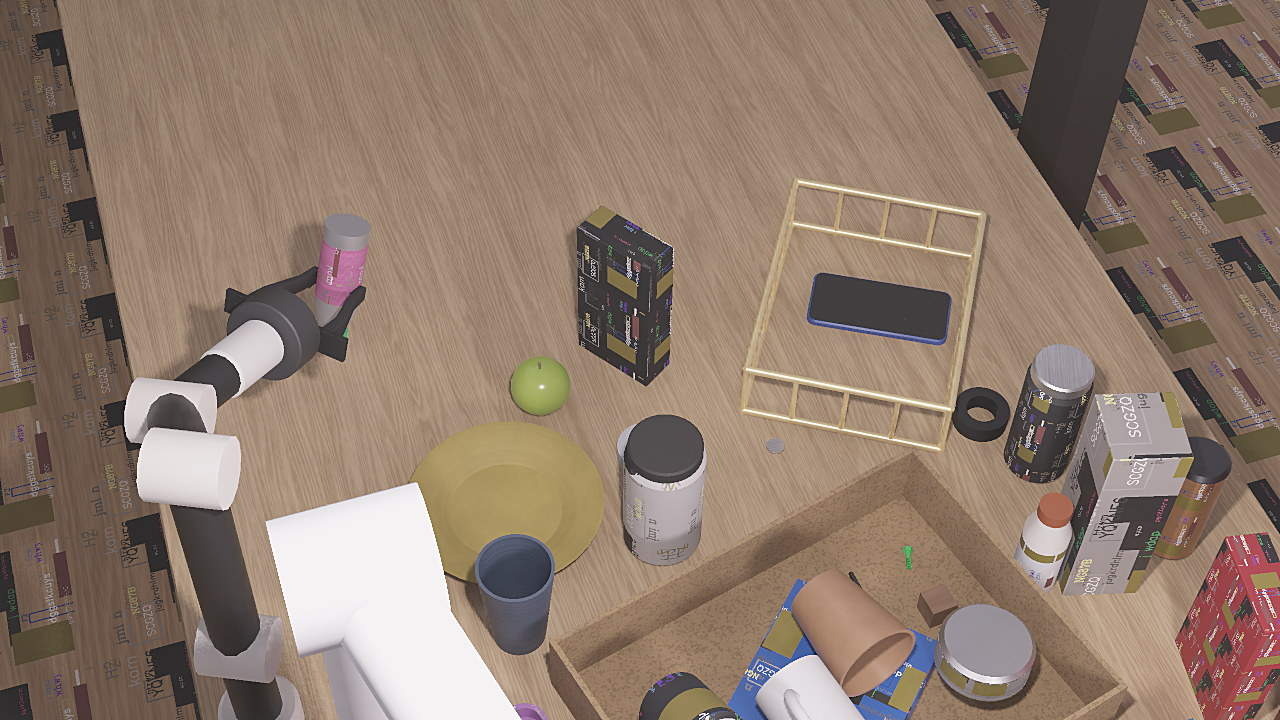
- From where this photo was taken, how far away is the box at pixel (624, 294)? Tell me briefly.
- Close to 1.74m.
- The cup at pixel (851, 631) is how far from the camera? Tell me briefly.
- Depth: 1.52m.
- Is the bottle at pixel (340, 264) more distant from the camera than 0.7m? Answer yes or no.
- yes
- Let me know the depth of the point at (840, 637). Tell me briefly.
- Roughly 1.53m from the viewpoint.
